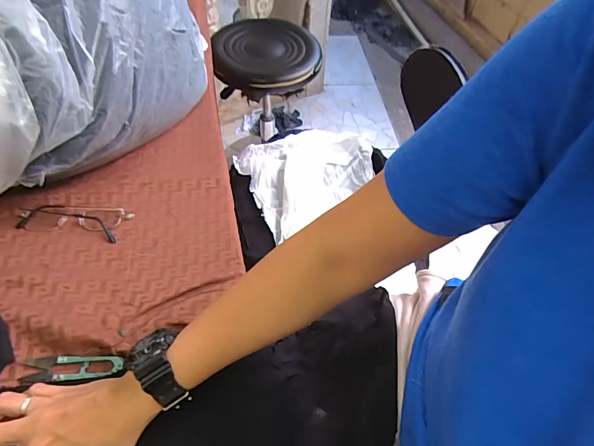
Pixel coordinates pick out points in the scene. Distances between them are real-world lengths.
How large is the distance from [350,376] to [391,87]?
5.272ft

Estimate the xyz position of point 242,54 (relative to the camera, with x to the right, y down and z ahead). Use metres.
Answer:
(-0.143, -0.441, 1.007)

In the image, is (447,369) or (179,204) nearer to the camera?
(447,369)

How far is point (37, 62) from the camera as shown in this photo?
1.188 ft

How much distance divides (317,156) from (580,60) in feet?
1.94

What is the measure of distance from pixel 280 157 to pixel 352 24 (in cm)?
167.0

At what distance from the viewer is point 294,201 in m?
0.70

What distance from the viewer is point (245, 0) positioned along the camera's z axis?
141.5 cm

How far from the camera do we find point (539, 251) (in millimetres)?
225

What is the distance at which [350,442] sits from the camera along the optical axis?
43.9 cm

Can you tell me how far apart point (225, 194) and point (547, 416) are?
0.44 m

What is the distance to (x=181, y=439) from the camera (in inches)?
14.24

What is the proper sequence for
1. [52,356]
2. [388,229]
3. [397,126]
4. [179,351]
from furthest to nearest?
[397,126], [52,356], [179,351], [388,229]

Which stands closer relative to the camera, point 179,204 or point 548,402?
point 548,402

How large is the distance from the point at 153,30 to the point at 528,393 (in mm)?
561

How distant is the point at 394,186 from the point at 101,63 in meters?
0.36

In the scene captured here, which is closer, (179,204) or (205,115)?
(179,204)

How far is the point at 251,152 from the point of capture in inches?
30.90

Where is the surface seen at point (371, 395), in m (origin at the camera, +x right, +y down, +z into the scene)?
(0.093, 0.214, 0.474)

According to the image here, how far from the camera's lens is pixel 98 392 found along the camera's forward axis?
35.6 cm

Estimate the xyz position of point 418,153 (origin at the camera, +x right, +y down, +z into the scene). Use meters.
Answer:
(0.087, -0.050, 0.272)

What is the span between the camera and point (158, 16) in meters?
0.52

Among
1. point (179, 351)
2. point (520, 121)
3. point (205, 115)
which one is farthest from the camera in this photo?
point (205, 115)
